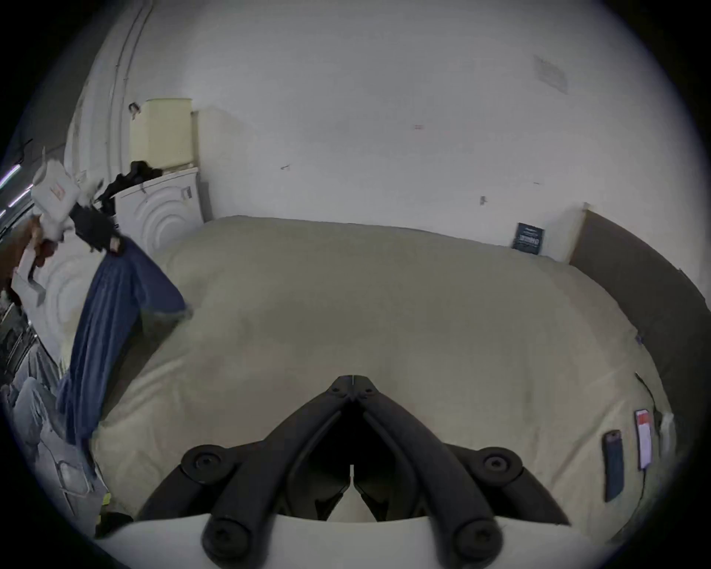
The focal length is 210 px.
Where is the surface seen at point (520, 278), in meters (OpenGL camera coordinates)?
(0.523, 0.020, -0.539)

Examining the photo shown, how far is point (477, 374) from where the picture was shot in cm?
28.1

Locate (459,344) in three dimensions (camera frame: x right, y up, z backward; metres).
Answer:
(0.184, -0.105, -0.336)

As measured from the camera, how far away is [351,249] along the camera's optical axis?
660 millimetres

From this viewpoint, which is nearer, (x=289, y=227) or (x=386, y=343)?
(x=386, y=343)

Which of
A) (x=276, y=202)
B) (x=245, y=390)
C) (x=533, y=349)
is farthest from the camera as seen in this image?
(x=276, y=202)

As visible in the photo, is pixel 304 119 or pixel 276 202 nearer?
pixel 304 119

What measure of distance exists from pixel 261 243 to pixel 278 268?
0.768 feet

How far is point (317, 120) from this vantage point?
0.777 meters

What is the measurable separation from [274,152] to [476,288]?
1.092 meters

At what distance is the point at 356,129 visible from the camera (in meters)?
0.772

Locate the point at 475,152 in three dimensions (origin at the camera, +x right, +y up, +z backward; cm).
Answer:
(51.8, 57.5, -69.9)

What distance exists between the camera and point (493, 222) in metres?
0.835

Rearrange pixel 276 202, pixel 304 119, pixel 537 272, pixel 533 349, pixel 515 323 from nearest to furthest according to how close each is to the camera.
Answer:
pixel 533 349 < pixel 515 323 < pixel 537 272 < pixel 304 119 < pixel 276 202

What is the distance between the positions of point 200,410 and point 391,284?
0.452 metres

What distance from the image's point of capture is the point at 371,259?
60.3cm

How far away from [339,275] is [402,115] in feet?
2.504

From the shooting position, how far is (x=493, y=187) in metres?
0.755

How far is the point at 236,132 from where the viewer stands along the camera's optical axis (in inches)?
33.87

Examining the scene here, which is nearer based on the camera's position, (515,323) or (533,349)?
(533,349)

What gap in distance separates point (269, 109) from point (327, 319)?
1.109 m

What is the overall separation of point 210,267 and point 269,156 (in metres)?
0.726

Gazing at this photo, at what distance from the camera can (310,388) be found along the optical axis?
0.870 ft
